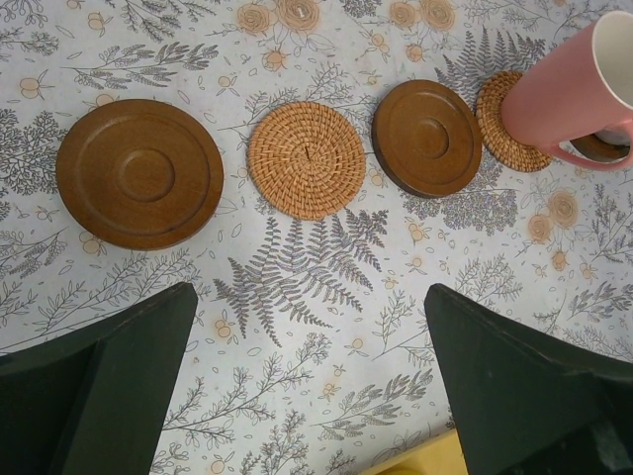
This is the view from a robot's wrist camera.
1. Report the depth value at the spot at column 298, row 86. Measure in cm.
32.4
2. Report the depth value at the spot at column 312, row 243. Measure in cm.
31.0
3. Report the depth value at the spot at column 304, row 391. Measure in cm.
29.3
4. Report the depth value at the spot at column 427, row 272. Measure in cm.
33.8
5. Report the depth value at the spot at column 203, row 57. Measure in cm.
30.3
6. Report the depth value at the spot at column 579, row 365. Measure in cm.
7.1
